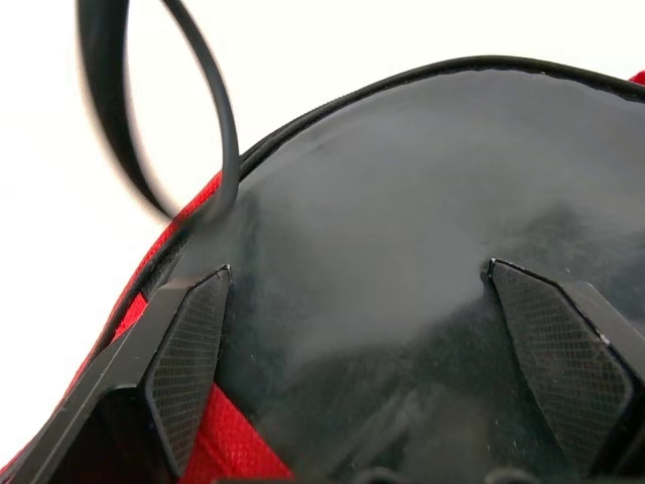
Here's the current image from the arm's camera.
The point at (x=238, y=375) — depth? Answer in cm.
Maybe 9 cm.
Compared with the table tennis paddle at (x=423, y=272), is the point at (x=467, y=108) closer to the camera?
No.
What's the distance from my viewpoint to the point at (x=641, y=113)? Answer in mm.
Somewhere near 122 mm.
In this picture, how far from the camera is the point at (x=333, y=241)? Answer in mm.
I'd say 112 mm.
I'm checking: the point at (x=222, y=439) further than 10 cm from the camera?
No.
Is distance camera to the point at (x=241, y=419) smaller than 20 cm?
Yes.
